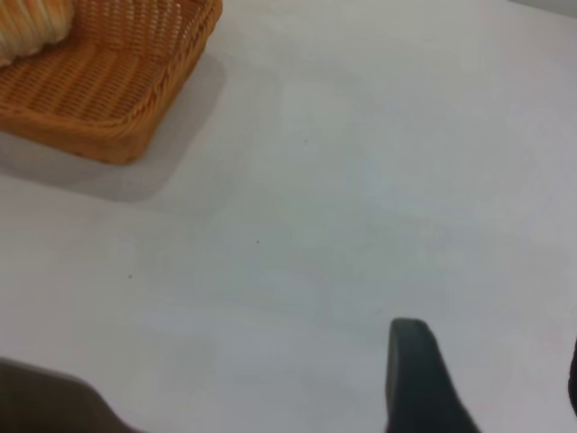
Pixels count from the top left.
the bread near (32, 27) camera range ... 50.6 cm
more distant of the spot at pixel (169, 302) / the spot at pixel (489, 172) ... The spot at pixel (489, 172)
point-to-point distance the spot at pixel (564, 246)–the bread near (32, 27) ... 52.6 cm
the spot at pixel (378, 299) distance from lens ... 46.1 cm
